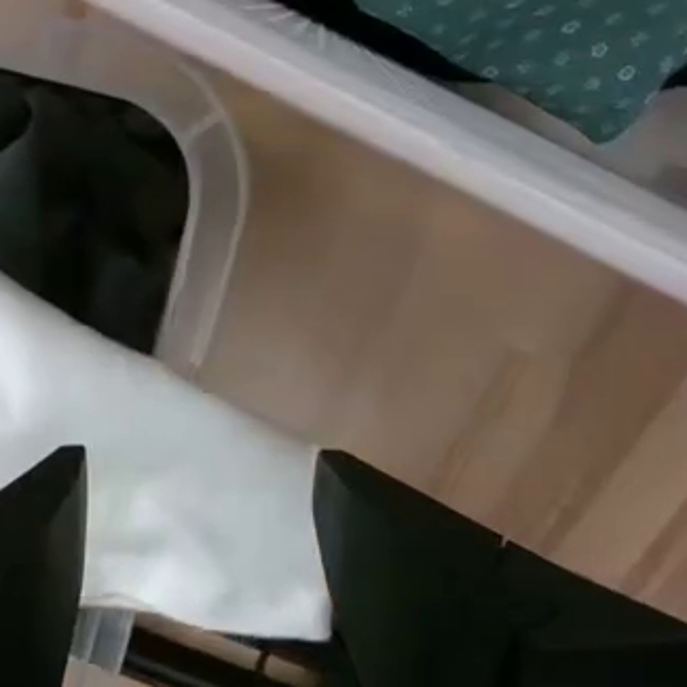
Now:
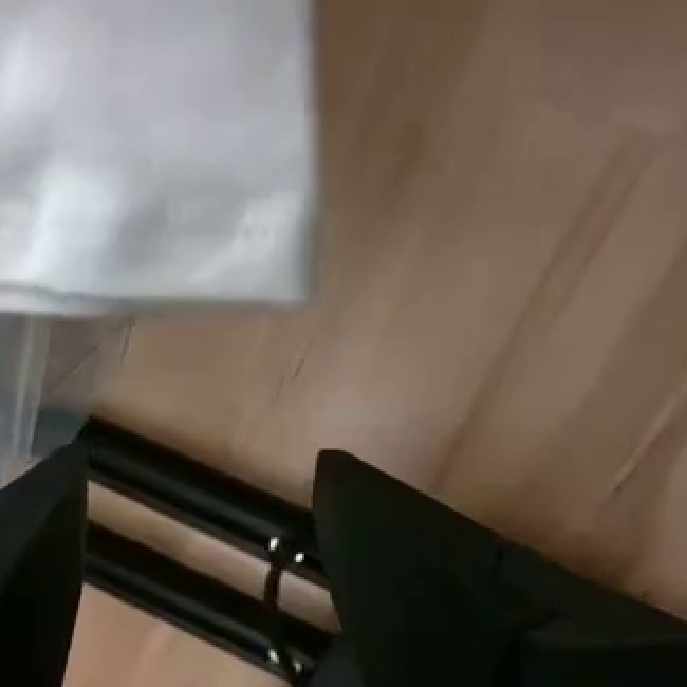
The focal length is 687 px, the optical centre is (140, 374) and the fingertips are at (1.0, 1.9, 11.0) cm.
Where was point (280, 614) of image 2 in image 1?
[266, 679]
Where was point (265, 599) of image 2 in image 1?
[253, 671]
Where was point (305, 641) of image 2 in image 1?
out of view
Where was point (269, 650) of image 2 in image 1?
out of view
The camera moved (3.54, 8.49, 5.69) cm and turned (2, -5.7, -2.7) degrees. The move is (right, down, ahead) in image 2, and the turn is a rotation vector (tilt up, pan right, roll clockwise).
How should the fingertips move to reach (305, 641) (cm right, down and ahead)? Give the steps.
In image 1: out of view, so can't triangulate
Depth: about 28.9 cm
Right of the camera = (x - centre x) * depth / focal length = (305 - 140) * 28.9 / 687 = 6.9 cm
Down from the camera = (y - centre y) * depth / focal length = (641 - 374) * 28.9 / 687 = 11.2 cm
From the fingertips = (right, down, depth) - fingertips = (6.9, 11.2, 28.9) - (1.0, 1.9, 11.0) = (5.9, 9.3, 17.9) cm
Between the fingers? no
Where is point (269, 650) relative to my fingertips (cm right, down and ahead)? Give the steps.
In image 1: out of view, so can't triangulate
Depth: about 29.5 cm
Right of the camera = (x - centre x) * depth / focal length = (269 - 140) * 29.5 / 687 = 5.5 cm
Down from the camera = (y - centre y) * depth / focal length = (650 - 374) * 29.5 / 687 = 11.9 cm
From the fingertips = (right, down, depth) - fingertips = (5.5, 11.9, 29.5) - (1.0, 1.9, 11.0) = (4.5, 10.0, 18.5) cm
Between the fingers? no
